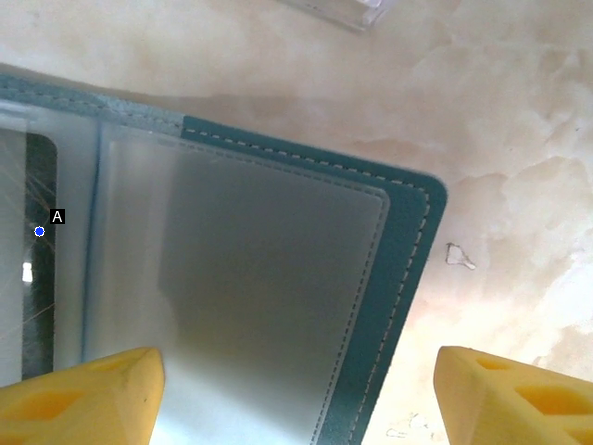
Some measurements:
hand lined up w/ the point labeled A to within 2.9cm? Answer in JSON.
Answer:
{"result": false}
